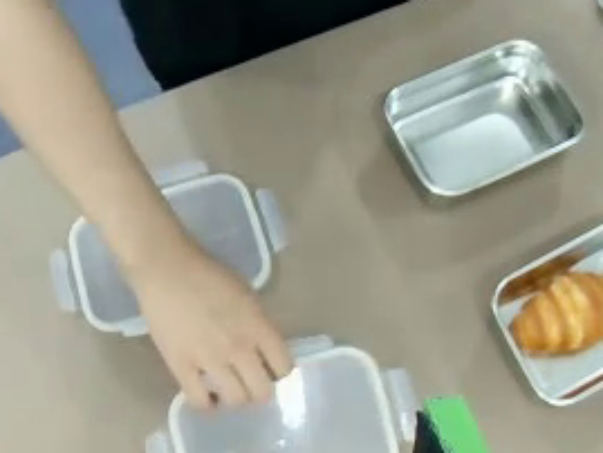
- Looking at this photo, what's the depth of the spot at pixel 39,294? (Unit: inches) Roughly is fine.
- Around 30 in
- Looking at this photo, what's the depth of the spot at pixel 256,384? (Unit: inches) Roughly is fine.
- Around 24 in
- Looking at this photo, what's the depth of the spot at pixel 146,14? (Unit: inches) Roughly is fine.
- Around 34 in
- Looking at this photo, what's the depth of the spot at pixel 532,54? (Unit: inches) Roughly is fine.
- Around 32 in
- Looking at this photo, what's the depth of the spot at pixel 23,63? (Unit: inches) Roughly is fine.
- Around 23 in
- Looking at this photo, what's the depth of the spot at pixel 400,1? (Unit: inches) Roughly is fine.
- Around 37 in
